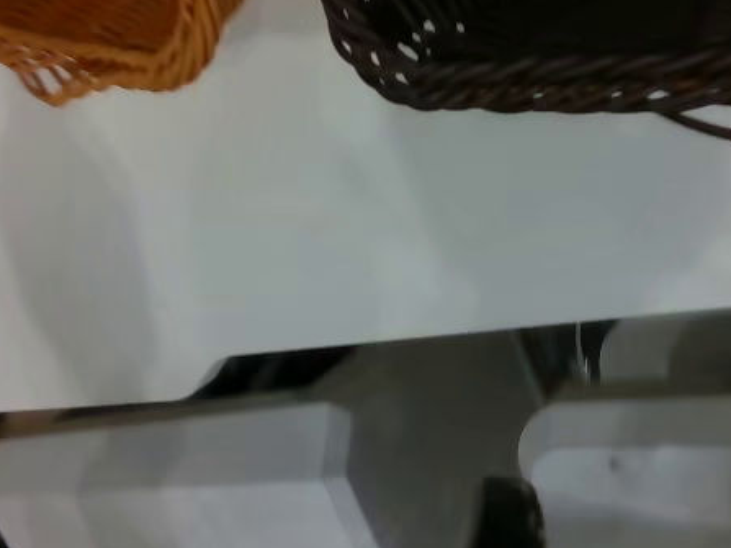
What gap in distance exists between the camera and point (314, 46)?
440 mm

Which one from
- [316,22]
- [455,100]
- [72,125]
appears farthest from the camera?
[72,125]

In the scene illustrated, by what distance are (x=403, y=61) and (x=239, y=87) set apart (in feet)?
0.546

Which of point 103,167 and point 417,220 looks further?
point 103,167

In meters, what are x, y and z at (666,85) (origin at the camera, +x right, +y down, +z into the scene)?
(0.085, -0.053, 0.280)

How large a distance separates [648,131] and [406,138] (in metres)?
0.111

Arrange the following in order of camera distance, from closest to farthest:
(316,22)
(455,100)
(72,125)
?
1. (455,100)
2. (316,22)
3. (72,125)

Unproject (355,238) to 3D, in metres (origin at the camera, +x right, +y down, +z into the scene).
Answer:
(-0.005, -0.017, 0.473)

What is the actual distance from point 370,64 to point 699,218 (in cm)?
13.2

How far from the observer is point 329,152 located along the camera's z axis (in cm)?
46.1

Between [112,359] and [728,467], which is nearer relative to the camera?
[728,467]

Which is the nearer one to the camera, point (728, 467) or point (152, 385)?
point (728, 467)

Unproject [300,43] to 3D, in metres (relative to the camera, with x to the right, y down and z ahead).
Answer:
(-0.029, -0.103, 0.444)

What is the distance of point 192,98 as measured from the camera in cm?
49.9

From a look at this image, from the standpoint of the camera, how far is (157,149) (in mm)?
530

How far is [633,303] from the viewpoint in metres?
0.393

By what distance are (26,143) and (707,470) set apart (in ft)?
1.383

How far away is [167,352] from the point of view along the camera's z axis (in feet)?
1.981

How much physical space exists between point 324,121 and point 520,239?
10.8cm

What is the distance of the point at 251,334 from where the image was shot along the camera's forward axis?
54.9cm

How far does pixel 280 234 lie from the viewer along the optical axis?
0.503 meters

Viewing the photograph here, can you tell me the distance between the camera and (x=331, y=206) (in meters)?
0.474

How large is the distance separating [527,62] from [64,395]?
492 millimetres
